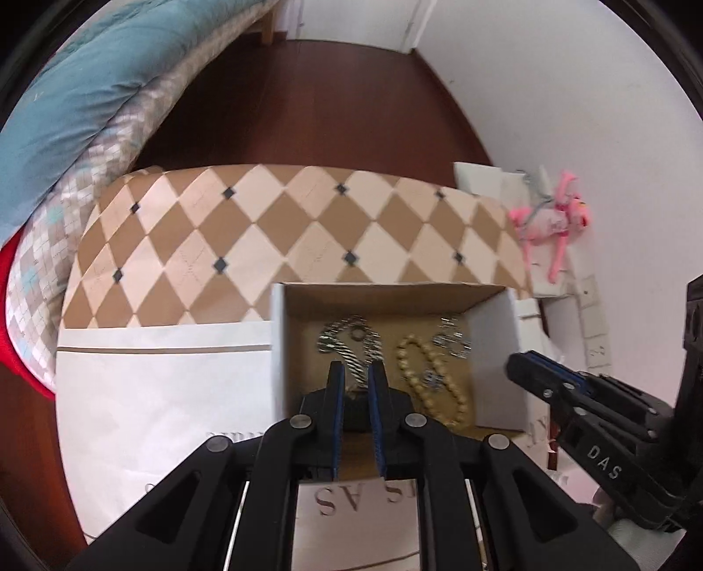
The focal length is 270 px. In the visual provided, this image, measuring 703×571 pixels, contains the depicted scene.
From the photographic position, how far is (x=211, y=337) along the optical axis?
0.668 feet

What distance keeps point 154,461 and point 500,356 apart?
1.040ft

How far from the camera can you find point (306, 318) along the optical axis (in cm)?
21.9

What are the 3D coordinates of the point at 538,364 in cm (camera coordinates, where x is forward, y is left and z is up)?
(13.2, -11.3, -4.1)

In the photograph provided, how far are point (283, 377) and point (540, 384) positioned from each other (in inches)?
5.93

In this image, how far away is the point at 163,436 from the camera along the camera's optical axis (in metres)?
0.17

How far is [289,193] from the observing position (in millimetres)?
261

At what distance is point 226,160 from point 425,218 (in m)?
0.84

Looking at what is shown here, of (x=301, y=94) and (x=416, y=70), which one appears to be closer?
(x=301, y=94)

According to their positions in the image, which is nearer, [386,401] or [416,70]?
[386,401]

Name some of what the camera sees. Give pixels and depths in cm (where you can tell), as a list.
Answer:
- silver chain (351, 346)
- checkered board (285, 228): 24.8 cm
- beaded bracelet (433, 382)

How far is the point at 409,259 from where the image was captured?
264 millimetres

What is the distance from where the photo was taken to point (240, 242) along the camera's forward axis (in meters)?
0.23

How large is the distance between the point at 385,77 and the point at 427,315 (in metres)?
1.64

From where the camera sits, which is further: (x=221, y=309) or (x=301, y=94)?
(x=301, y=94)

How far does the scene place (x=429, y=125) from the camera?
1086mm

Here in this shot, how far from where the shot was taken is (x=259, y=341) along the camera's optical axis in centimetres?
21.2

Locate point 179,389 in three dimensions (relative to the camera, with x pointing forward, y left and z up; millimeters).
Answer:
(183, 146, -77)
